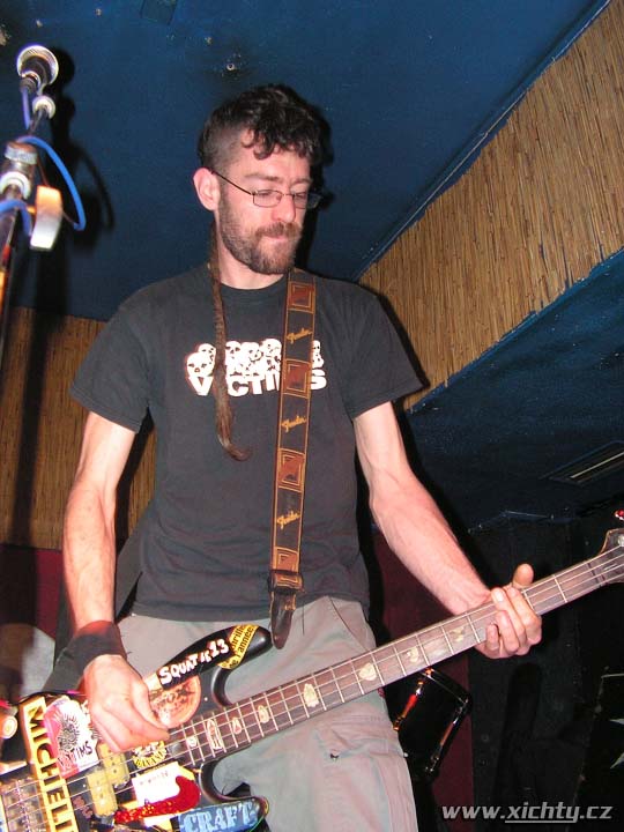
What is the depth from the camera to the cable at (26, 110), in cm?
100.0
